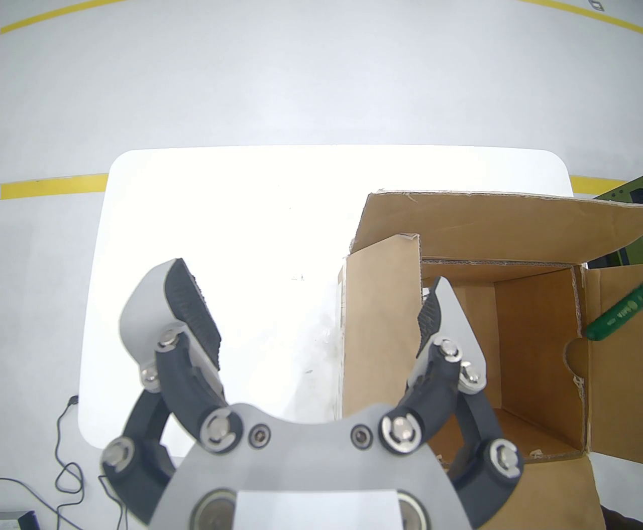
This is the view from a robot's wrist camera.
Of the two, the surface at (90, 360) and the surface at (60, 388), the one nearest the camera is the surface at (90, 360).
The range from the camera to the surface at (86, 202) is 116.5 centimeters.
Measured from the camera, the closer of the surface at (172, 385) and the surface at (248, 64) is the surface at (172, 385).
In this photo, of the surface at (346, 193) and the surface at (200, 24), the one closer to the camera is the surface at (346, 193).
